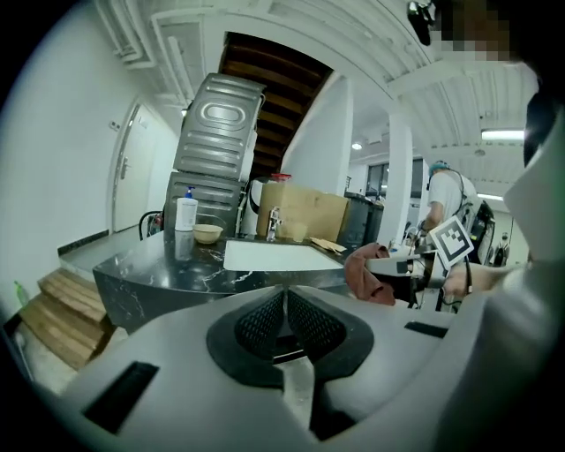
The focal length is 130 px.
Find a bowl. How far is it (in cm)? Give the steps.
Pixel: (207, 233)
Endpoints: (193, 234), (221, 234)
Apparent size = 221 - 193 = 28 px
True size ≈ 9.8 cm
Distance from the camera = focal length * true size / apparent size = 130 * 9.8 / 28 = 45.5 cm
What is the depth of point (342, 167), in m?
1.116
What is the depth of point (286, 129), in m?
1.821
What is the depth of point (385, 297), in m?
0.189
